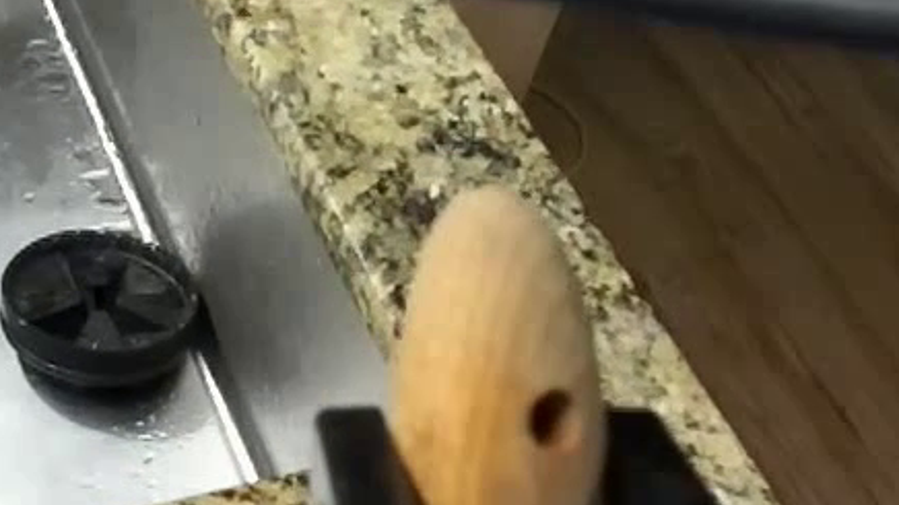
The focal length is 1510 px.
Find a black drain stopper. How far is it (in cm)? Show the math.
Location: (95, 287)
Endpoints: (1, 310), (198, 310)
Apparent size = 198 - 1 = 197 px
Actual size ≈ 8.4 cm
Depth = focal length · actual size / apparent size = 1510 · 8.4 / 197 = 64.4 cm
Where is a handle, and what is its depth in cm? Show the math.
Location: (497, 390)
Endpoints: (404, 463), (599, 476)
Apparent size = √((599 - 404)² + (476 - 463)²) = 195 px
Actual size ≈ 2.0 cm
Depth = focal length · actual size / apparent size = 1510 · 2.0 / 195 = 15.5 cm
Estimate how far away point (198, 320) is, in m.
0.661
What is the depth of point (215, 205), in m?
0.622
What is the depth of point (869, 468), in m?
1.588
